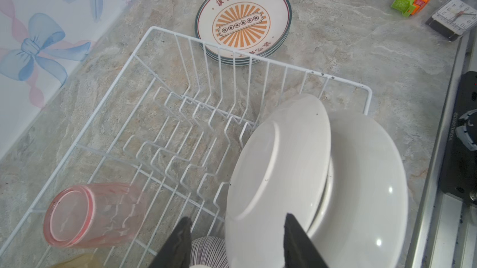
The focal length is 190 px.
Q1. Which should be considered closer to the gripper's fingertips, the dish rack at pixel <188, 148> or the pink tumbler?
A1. pink tumbler

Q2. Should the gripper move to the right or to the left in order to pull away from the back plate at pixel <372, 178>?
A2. left

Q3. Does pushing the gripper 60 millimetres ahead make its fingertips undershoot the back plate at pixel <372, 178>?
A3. No.

